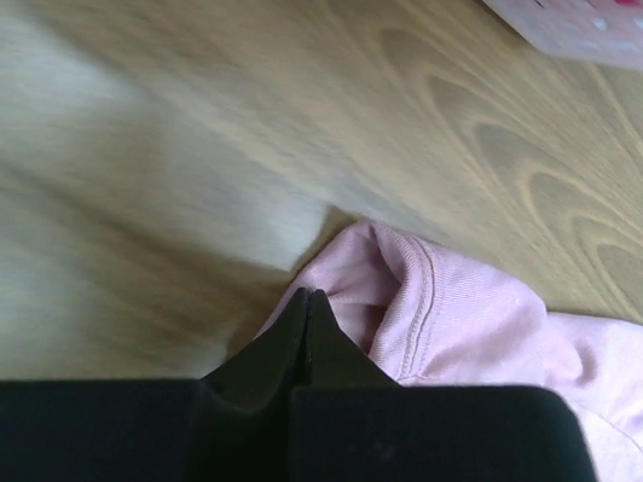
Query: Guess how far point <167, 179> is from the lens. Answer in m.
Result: 0.133 m
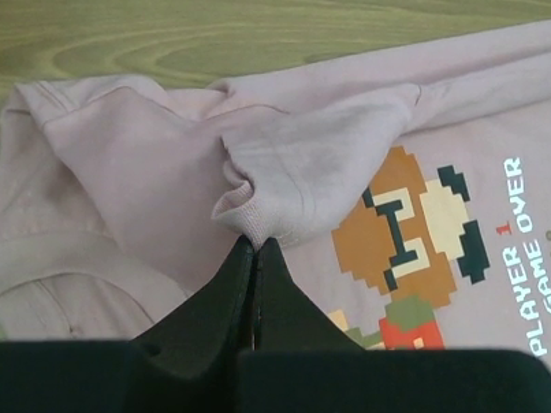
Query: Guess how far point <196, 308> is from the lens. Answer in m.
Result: 0.095 m
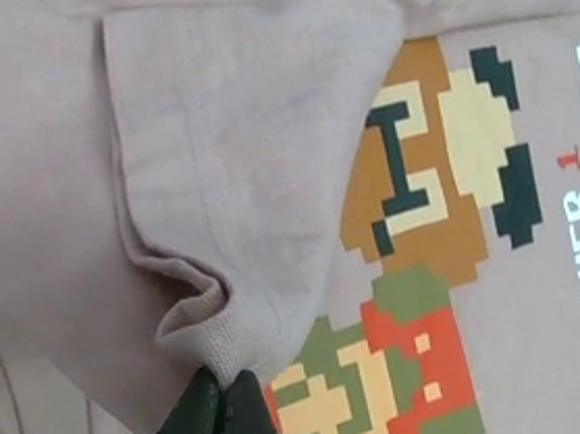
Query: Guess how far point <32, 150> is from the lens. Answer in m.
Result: 0.207 m
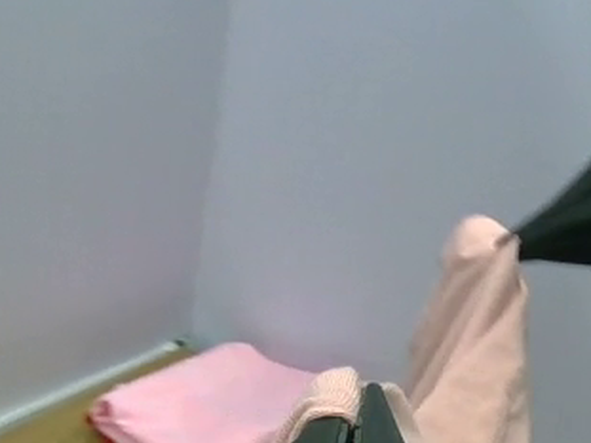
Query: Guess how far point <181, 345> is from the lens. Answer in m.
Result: 1.178 m
